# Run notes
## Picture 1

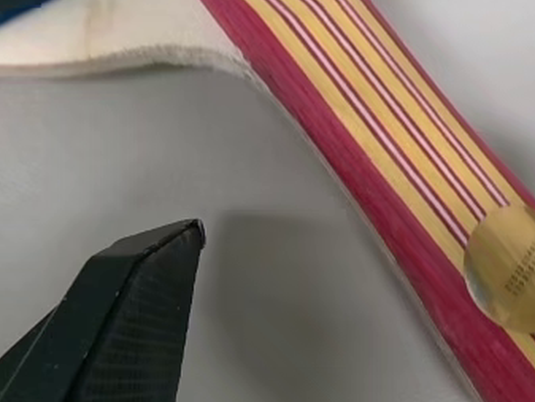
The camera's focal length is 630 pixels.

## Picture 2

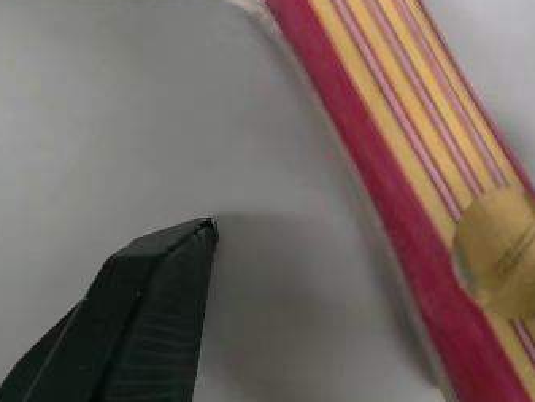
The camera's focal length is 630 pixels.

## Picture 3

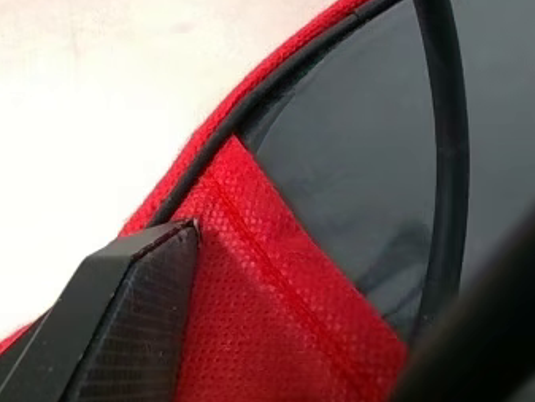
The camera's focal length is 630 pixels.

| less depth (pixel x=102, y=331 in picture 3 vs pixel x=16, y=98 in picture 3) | pixel x=102, y=331 in picture 3 |
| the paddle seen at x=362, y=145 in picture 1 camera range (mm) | 98 |
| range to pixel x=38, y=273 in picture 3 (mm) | 119 |
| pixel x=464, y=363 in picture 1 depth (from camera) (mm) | 97 |
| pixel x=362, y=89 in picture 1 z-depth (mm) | 101 |
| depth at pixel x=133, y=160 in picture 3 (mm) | 129 |
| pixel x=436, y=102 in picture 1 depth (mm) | 100 |
